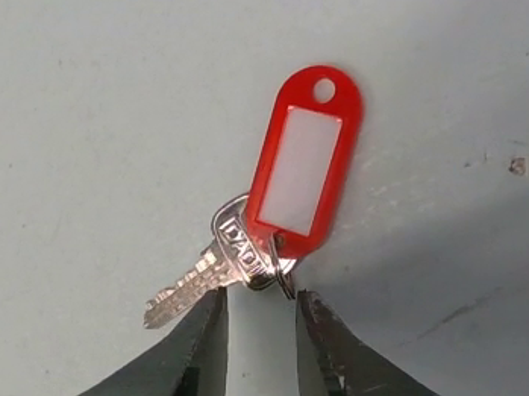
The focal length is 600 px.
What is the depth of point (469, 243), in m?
0.140
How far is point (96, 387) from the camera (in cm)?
8.8
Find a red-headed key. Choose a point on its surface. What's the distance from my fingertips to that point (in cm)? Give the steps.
Where the fingertips would meet: pixel (261, 302), depth: about 14.9 cm
Red-headed key: pixel (317, 111), depth: about 14.8 cm
Forward = object depth - fingertip depth = 14.8 - 14.9 = -0.1 cm
Right of the fingertips: about 1.4 cm
Down from the fingertips: about -4.8 cm
Total distance = sqrt(forward^2 + right^2 + down^2) = sqrt((-0.1)^2 + 1.4^2 + (-4.8)^2) = 5.0 cm
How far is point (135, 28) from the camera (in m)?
0.167
